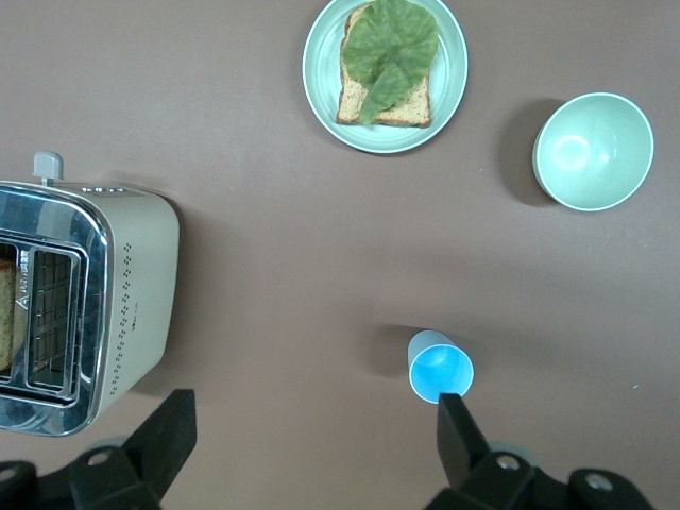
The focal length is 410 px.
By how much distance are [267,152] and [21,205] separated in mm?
270

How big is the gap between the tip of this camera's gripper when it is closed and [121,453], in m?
0.074

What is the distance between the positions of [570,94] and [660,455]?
0.531 m

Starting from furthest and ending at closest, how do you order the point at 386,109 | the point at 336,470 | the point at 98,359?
1. the point at 336,470
2. the point at 386,109
3. the point at 98,359

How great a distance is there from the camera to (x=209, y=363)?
58.6cm

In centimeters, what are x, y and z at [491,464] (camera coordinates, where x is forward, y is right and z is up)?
(10.6, 3.8, -5.3)

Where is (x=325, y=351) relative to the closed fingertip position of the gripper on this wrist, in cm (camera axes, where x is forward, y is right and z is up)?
(41.6, -1.5, -6.6)

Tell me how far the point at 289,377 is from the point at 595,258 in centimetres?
45.2

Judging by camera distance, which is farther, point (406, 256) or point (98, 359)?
point (406, 256)

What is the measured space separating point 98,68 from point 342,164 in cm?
33.6

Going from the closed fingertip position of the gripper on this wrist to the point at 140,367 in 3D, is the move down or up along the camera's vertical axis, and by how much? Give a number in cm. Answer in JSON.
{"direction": "down", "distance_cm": 6.8}

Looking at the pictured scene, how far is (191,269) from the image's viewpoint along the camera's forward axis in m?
0.564

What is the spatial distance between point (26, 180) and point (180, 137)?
0.219m

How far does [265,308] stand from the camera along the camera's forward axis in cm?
57.1

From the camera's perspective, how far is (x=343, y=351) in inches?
22.81

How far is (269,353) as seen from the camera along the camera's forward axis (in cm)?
58.2

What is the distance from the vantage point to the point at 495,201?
1.779 ft

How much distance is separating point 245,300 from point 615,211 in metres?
0.511

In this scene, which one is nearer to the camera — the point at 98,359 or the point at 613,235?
the point at 98,359

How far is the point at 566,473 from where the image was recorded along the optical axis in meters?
0.604

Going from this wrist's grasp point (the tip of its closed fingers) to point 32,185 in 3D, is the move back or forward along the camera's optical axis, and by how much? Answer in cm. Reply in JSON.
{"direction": "forward", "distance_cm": 20.9}

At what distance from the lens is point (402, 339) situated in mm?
575

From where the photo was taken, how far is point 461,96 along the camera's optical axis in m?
0.508

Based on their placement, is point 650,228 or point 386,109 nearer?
point 386,109

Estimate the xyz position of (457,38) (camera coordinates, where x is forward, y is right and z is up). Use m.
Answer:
(0.499, 0.139, 0.270)

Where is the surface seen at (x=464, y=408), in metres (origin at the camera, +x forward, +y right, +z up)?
(0.137, 0.041, -0.050)

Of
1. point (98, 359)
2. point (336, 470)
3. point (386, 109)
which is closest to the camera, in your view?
point (98, 359)
